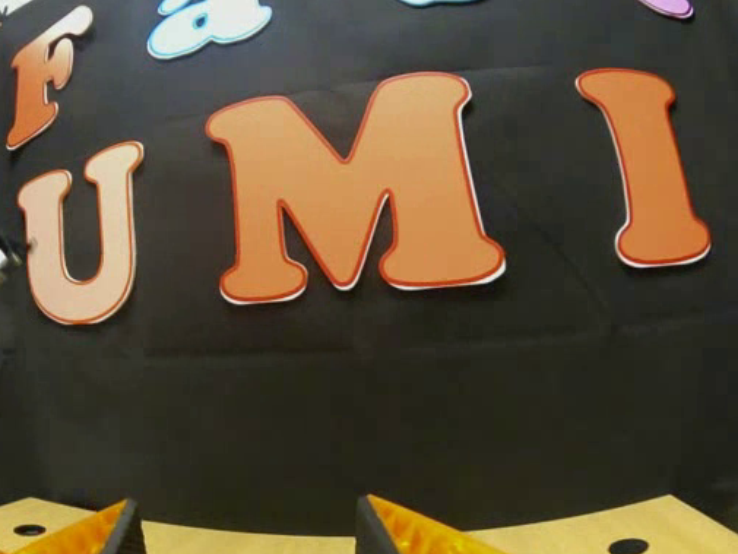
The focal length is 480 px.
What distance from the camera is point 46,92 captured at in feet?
2.204

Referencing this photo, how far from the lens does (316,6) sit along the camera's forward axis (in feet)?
1.921

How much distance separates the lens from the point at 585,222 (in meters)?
0.515

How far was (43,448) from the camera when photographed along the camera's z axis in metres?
0.637

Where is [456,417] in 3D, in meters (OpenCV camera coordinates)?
(0.114, 0.187, 0.540)

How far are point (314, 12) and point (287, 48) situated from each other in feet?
0.277

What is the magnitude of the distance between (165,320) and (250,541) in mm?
387

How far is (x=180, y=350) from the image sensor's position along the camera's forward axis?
1.963ft

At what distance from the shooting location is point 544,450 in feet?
1.714

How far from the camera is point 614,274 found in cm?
50.8

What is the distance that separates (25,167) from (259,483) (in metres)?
0.751

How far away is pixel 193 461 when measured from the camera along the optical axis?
0.590 metres

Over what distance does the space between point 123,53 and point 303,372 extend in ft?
2.200

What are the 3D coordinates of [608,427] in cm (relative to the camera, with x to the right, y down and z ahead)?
(31.8, 20.0, 50.8)

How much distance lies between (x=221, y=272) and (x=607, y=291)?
490mm

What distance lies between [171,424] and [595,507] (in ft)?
2.055

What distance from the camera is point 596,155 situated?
51.2 cm

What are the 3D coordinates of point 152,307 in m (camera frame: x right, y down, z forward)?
(-0.303, 0.048, 0.607)
